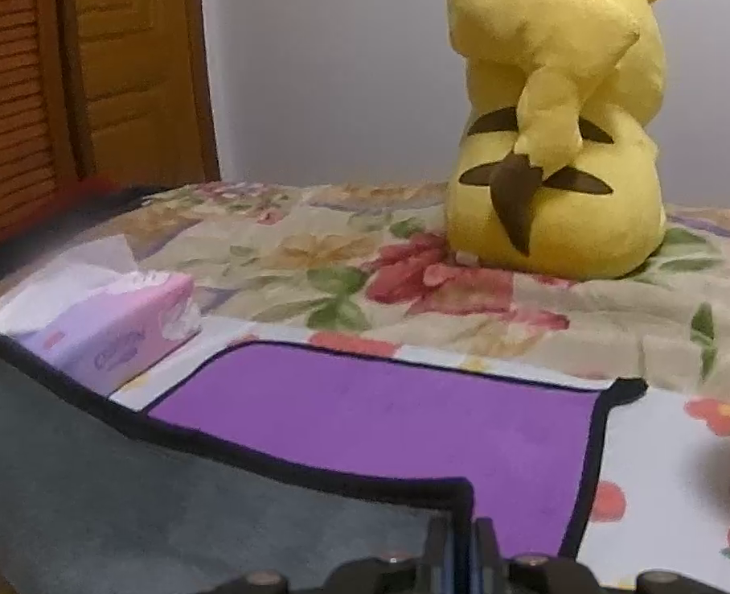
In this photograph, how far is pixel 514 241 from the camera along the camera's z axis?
565 mm

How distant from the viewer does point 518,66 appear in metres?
0.539

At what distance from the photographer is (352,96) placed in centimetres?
172.6

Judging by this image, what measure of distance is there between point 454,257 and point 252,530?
0.509 m

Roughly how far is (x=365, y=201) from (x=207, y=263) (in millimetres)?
288

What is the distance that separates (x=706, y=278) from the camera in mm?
542

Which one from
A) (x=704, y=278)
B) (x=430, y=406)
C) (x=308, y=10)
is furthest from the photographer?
(x=308, y=10)

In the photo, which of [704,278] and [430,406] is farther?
[704,278]

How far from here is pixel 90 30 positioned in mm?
1453

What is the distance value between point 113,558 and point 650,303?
19.04 inches

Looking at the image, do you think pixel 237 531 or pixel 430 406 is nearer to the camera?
pixel 237 531

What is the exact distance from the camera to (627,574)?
21.9 centimetres

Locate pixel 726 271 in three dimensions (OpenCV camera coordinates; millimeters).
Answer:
(383, -39, 556)

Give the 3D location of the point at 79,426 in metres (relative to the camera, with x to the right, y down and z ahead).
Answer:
(-0.114, 0.046, 0.212)

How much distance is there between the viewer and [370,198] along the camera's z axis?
933 millimetres

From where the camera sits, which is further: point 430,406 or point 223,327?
point 223,327

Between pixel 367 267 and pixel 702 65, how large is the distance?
1135 mm

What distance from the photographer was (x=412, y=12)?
154.6 cm

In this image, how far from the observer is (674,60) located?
1.269 m

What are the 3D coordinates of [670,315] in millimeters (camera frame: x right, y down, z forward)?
(270, 11, 483)

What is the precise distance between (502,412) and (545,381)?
0.156ft

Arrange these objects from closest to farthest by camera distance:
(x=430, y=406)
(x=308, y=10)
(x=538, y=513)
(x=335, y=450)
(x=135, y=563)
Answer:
(x=135, y=563), (x=538, y=513), (x=335, y=450), (x=430, y=406), (x=308, y=10)

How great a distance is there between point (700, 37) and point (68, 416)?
5.030 ft
